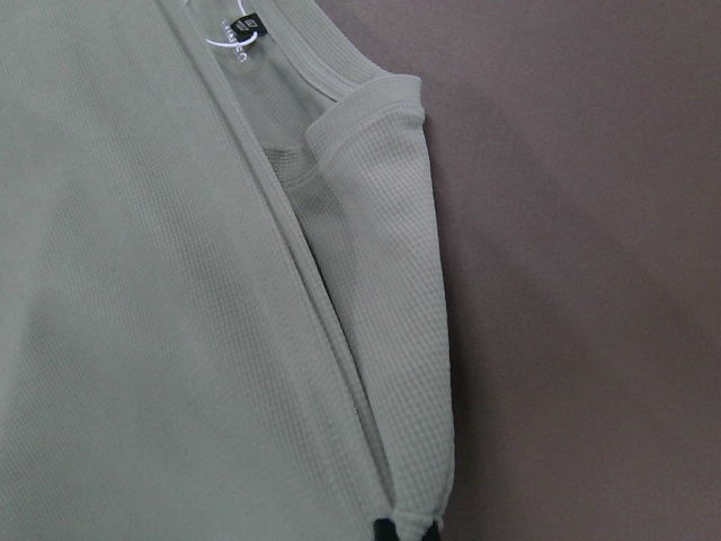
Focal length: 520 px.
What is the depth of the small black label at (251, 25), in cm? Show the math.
Actual size ≈ 1.4 cm
Opposite edges: (236, 34), (261, 21)
Apparent size = √((261 - 236)² + (34 - 21)²) = 28 px
Distance from the camera = focal length × actual size / apparent size = 520 × 1.4 / 28 = 26.0 cm
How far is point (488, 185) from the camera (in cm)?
22.7
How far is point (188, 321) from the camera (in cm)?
24.5
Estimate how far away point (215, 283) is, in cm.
23.9
